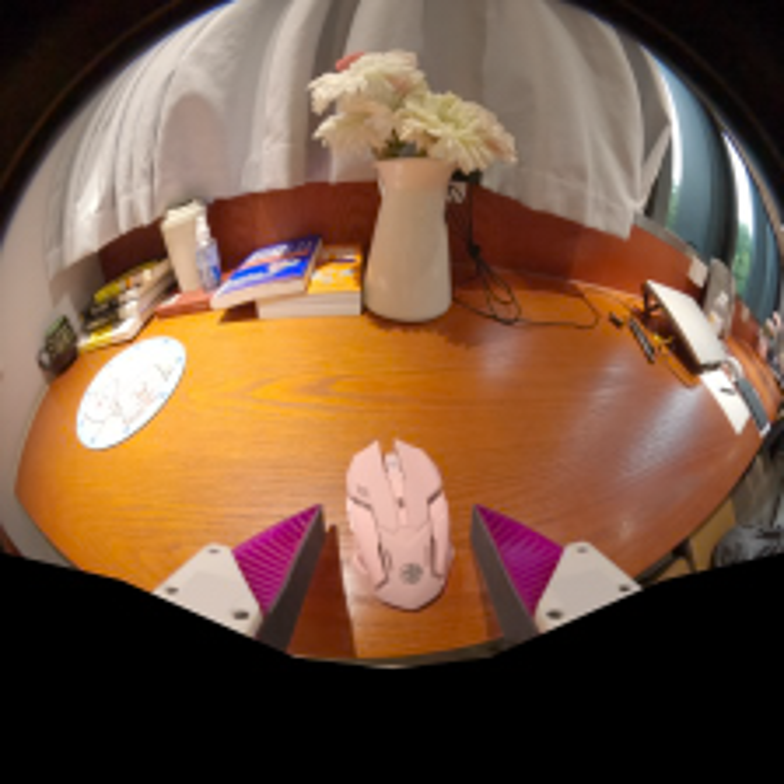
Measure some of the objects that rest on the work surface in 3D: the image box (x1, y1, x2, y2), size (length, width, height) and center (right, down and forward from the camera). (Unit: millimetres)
pink computer mouse: [346, 441, 455, 609], [116, 62, 41], [3, 87, 189] mm

